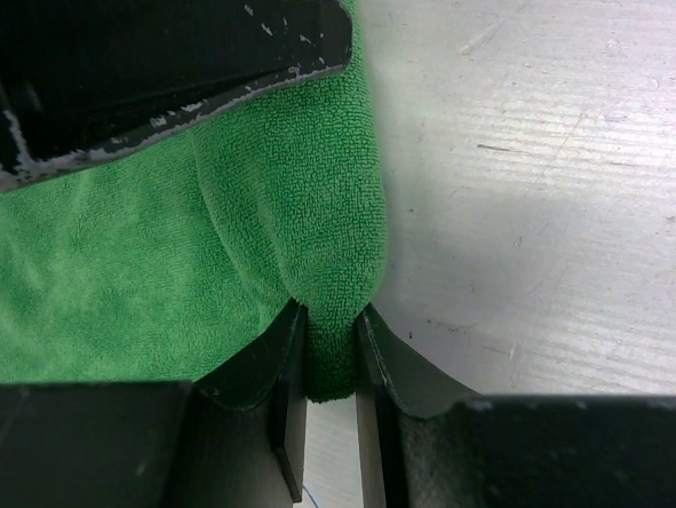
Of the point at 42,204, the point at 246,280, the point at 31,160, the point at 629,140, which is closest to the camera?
the point at 31,160

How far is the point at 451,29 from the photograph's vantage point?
0.139 m

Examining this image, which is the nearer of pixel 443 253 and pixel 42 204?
pixel 443 253

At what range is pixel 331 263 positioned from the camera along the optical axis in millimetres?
130

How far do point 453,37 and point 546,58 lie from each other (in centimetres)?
2.8

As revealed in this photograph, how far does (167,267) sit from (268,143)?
0.070m

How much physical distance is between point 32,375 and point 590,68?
251 mm

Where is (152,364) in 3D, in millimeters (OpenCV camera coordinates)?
(-74, 44, 178)

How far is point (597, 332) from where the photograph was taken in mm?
134

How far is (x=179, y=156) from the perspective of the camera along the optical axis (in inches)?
6.29

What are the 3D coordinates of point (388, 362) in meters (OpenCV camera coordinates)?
(0.010, 0.022, 0.091)

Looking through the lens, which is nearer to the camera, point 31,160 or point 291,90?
point 31,160

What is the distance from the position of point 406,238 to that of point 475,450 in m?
0.122

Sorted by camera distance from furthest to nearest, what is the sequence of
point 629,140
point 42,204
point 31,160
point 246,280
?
point 42,204
point 246,280
point 629,140
point 31,160

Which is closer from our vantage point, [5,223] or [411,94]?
[411,94]

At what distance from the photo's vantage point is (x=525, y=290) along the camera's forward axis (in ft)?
0.458

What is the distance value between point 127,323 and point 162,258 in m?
0.034

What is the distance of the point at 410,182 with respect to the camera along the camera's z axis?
14.9cm

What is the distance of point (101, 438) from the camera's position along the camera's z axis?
1.23 inches

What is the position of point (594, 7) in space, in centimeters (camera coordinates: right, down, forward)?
(7.2, -6.9, 12.5)

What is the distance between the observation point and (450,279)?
147 millimetres

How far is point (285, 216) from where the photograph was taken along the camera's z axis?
0.132 metres
